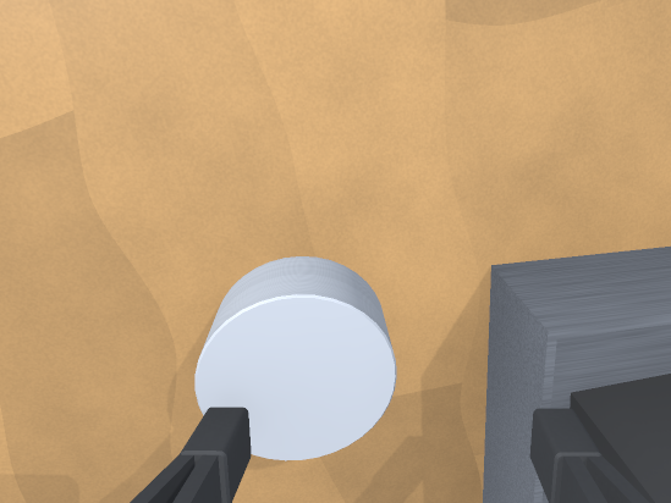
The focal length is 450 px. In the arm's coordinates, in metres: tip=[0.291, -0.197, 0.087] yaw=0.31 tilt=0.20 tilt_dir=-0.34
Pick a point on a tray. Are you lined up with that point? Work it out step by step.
Tray: pixel (615, 358)
Spot straight below the gripper: (384, 402)
Offset right in the picture ≈ 0.078 m
Offset up in the picture ≈ -0.010 m, ignoring height (the point only appears above the landing spot because of the viewpoint)
Picture right, in the arm's axes = (cos(yaw), sin(yaw)) = (cos(0.31), sin(0.31)) = (0.952, 0.305)
Picture up, in the arm's axes = (-sin(yaw), cos(yaw)) = (-0.305, 0.952)
Move = offset right * picture right + offset up * picture up = 0.078 * (0.952, 0.305) + (-0.010) * (-0.305, 0.952) = (0.077, 0.014) m
New position = tip + move = (0.291, -0.197) + (0.077, 0.014) = (0.368, -0.183) m
Distance to move = sqrt(0.077^2 + 0.014^2) = 0.078 m
Lined up (within 0.02 m)? 0.078 >= 0.02, so no
